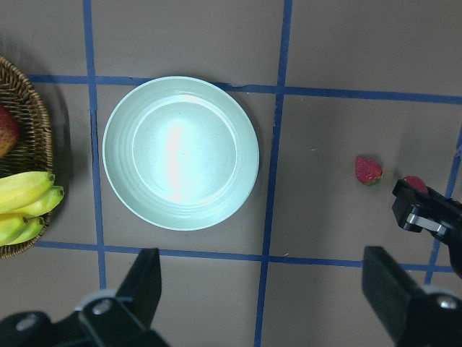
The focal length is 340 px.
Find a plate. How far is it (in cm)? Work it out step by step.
Position in the image: (180, 144)
Opposite edges: (102, 153), (258, 153)
Size in the image = 258 - 102 = 156 px
True size ≈ 19.3 cm
Depth = focal length * true size / size in the image = 340 * 19.3 / 156 = 42.1 cm
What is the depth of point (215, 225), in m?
0.472
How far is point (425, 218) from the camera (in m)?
0.317
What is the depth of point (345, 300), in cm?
50.0
